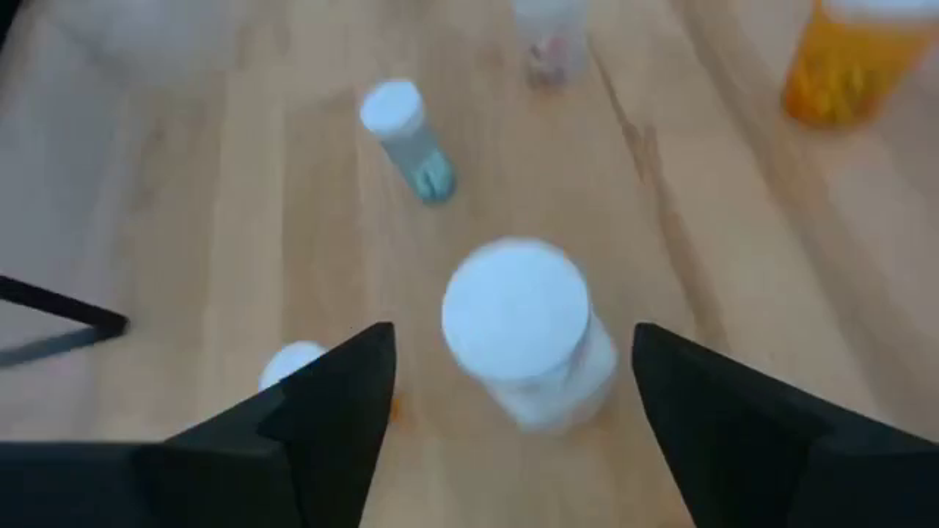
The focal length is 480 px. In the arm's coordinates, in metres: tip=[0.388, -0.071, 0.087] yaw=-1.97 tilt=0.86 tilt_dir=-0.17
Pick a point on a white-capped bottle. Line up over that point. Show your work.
White-capped bottle: pixel (527, 330)
Where the gripper would land: (521, 360)
Offset right in the picture ≈ 0.001 m
Offset up in the picture ≈ 0.007 m
Picture right, in the arm's axes = (cos(yaw), sin(yaw)) = (cos(-1.97), sin(-1.97)) = (-0.389, -0.921)
Picture up, in the arm's axes = (-sin(yaw), cos(yaw)) = (0.921, -0.389)
Move = offset right × picture right + offset up × picture up = 0.001 × (-0.389, -0.921) + 0.007 × (0.921, -0.389) = (0.006, -0.004) m
New position = tip + move = (0.388, -0.071) + (0.006, -0.004) = (0.394, -0.075) m
Distance to move = √(0.006² + (-0.004)²) = 0.007 m
Lined up before the move (within 0.02 m)? 0.007 < 0.02, so yes
